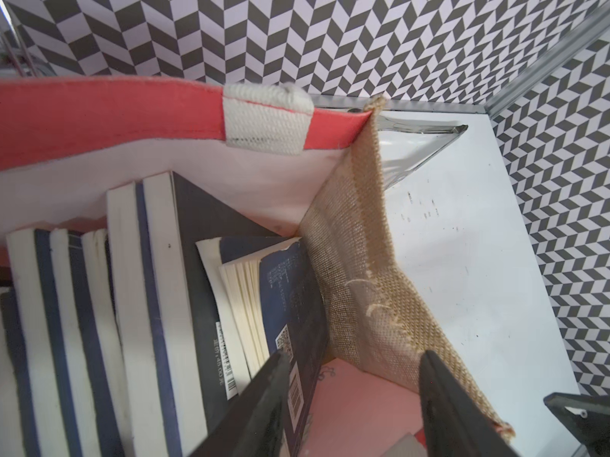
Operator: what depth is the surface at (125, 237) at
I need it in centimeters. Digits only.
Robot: 13.9
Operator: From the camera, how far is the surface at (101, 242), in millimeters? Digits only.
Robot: 151
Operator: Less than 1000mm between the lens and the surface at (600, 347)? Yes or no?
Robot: yes
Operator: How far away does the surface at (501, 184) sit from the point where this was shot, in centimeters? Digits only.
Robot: 59.0
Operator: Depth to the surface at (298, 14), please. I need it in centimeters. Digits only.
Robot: 32.7
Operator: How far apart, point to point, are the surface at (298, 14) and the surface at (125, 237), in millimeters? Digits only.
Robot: 325
